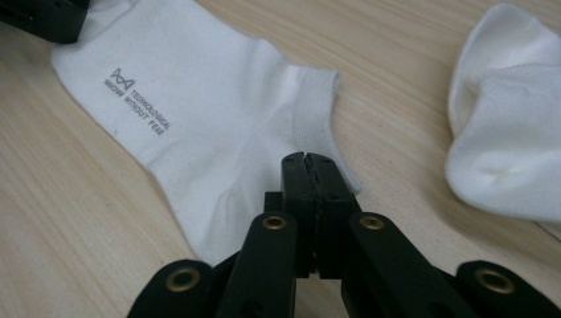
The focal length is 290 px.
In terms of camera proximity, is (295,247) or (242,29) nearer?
(295,247)

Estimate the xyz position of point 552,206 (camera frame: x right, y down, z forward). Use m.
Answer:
(0.087, 0.015, 0.091)

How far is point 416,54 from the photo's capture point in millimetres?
144

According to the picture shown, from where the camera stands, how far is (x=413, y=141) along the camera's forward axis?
0.404 feet

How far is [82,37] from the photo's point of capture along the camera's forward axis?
156 millimetres

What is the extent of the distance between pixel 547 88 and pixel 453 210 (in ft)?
0.188

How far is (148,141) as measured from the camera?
0.120 meters

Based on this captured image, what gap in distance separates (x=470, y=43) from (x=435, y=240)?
7.8 centimetres

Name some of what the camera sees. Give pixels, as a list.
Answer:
- ribbed band (318, 100)

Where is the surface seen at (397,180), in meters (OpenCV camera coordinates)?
(0.047, 0.009, 0.116)

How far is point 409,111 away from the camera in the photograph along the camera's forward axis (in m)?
0.130

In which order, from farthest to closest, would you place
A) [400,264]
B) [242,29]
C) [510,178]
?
[242,29], [510,178], [400,264]

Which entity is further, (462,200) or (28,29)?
(28,29)

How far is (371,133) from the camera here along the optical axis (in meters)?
0.126

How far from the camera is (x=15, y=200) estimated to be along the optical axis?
120mm

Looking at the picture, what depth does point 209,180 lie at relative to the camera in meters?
0.100

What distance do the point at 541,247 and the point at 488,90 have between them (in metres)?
0.059

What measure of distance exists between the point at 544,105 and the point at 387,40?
2.91 inches
